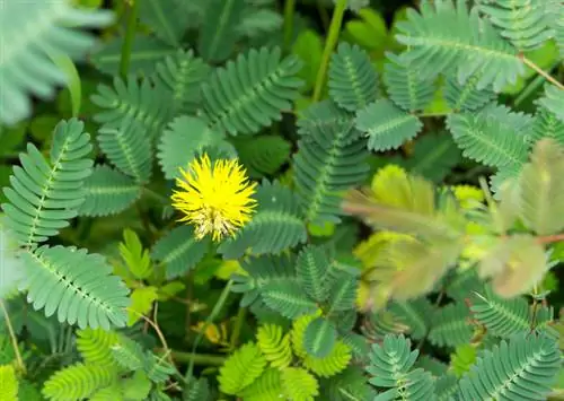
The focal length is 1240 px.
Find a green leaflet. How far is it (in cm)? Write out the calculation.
Position in the image: (75, 287)
Edges: (23, 261), (125, 313)
Span in the image = sqrt((125 - 23)^2 + (313 - 261)^2) = 114 px
Actual span ≈ 3.5 cm
Depth = focal length * actual span / span in the image = 1240 * 3.5 / 114 = 38.1 cm
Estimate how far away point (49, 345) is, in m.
0.44
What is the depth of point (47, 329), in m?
0.43
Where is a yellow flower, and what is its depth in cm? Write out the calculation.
Position in the image: (214, 197)
Edges: (181, 168), (245, 223)
Span in the image = sqrt((245 - 181)^2 + (223 - 168)^2) = 84 px
Actual span ≈ 2.6 cm
Depth = focal length * actual span / span in the image = 1240 * 2.6 / 84 = 38.4 cm
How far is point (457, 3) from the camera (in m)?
0.39
